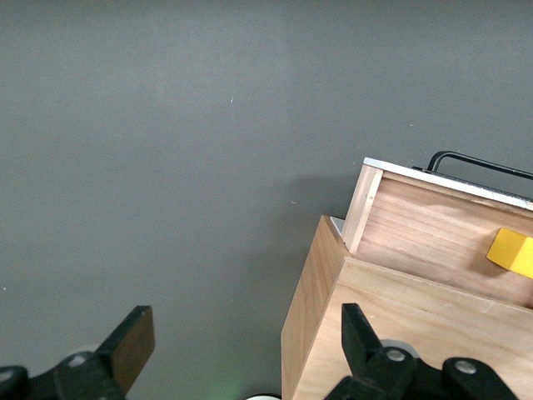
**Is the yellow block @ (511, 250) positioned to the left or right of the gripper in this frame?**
I'm going with right.

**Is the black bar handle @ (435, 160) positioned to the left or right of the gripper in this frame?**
I'm going with right.

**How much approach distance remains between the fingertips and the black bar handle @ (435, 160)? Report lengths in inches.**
10.2 in ahead.

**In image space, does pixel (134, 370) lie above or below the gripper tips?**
Pixel (134, 370) appears below the gripper tips in the frame.

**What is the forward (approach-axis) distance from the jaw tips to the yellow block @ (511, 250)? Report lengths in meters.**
0.245 m forward.

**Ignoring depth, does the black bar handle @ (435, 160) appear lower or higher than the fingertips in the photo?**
In the photo, the black bar handle @ (435, 160) appears higher than the fingertips.

